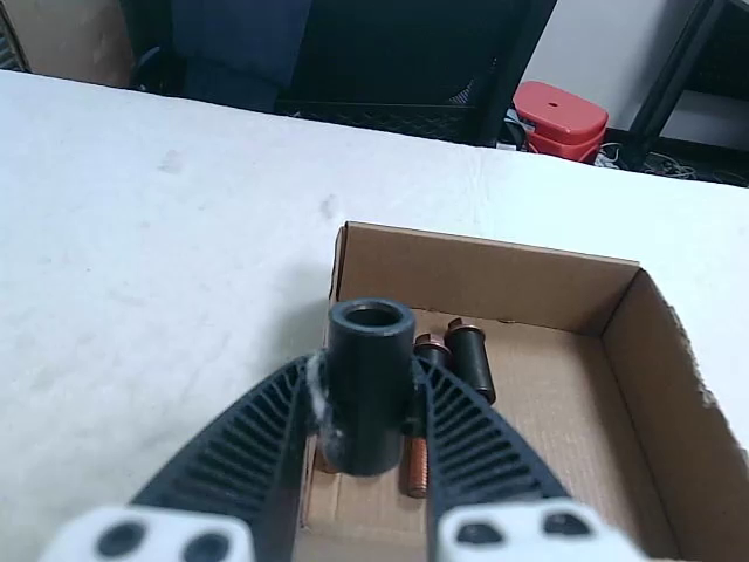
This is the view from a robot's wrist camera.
Tell me how wide the black sleeve at (371, 375) is. I need it in centimetres. Tell me briefly. -> Around 2.5 cm across.
From the black sleeve at (371, 375), how far is the cardboard box at (492, 282)? I need it in centimetres. Tell me briefly. -> Around 17.8 cm.
Longest visible extent of the black sleeve at (371, 375)? I need it in centimetres. Answer in a sentence. -> It comes to about 4.1 cm.
Which is nearer in depth, the cardboard box at (492, 282) or the black sleeve at (371, 375)? Tell me briefly. -> The black sleeve, I think.
